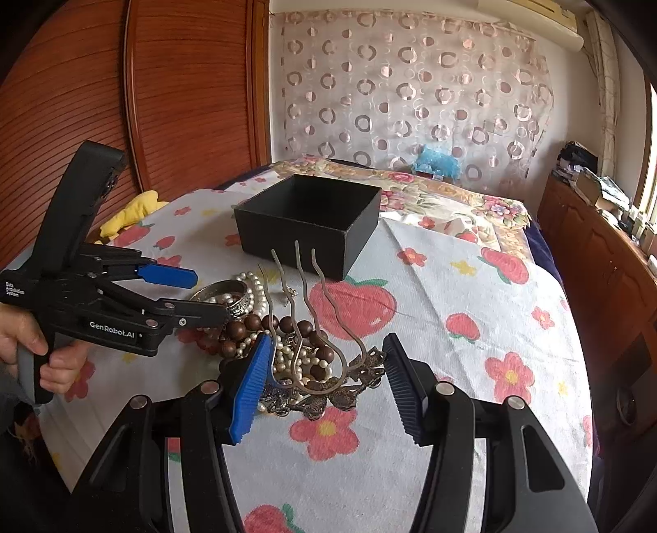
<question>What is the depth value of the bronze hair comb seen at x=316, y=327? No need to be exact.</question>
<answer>Around 196 millimeters.</answer>
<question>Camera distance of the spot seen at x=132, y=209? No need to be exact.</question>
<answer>Somewhere near 506 millimeters.</answer>
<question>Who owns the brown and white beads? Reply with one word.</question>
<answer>Unknown</answer>
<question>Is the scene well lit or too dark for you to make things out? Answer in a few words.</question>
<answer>Well lit</answer>
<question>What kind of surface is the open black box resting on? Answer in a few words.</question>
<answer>A white cloth with strawberries and flowers</answer>
